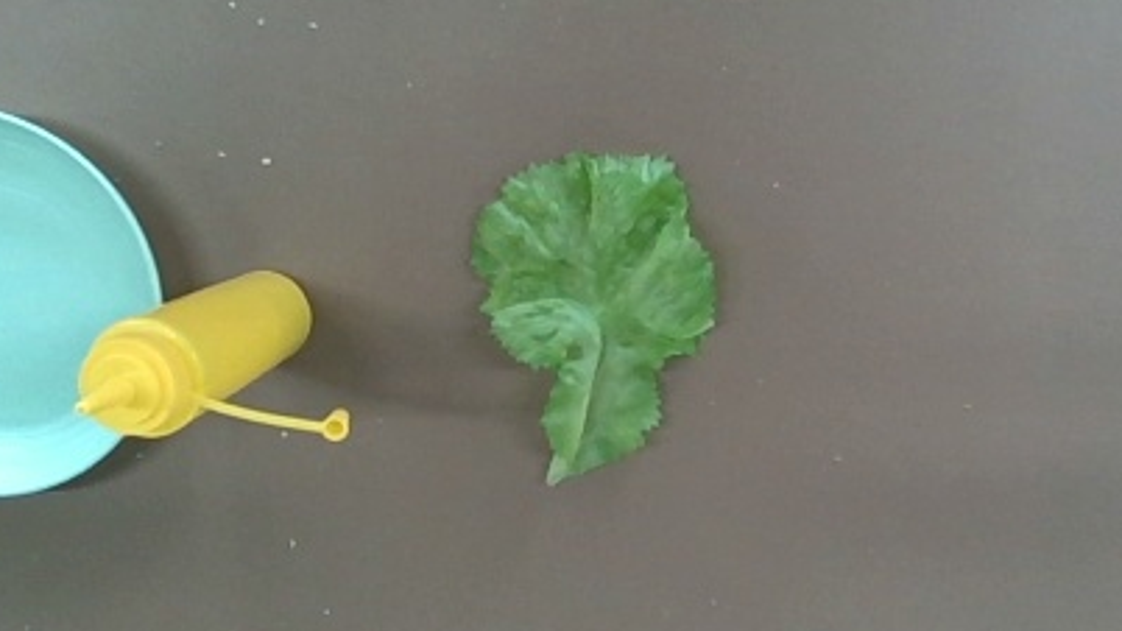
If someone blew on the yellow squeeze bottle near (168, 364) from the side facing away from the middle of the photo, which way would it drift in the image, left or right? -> right
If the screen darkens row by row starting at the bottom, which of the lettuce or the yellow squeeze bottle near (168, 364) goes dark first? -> the yellow squeeze bottle
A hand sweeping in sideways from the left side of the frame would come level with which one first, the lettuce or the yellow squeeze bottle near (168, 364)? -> the yellow squeeze bottle
